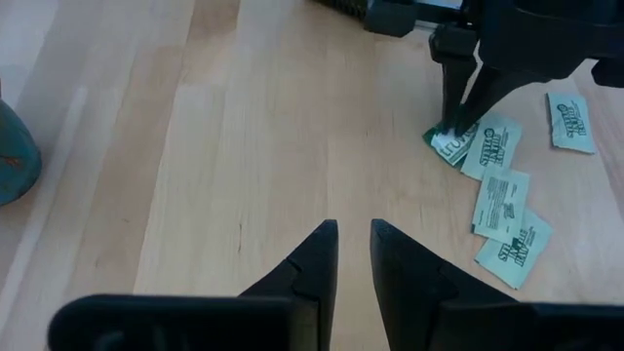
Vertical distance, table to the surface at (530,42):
0.119 meters
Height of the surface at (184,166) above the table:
0.000 meters
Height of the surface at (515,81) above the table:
0.066 meters
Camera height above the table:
0.243 meters
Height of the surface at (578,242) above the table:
0.000 meters
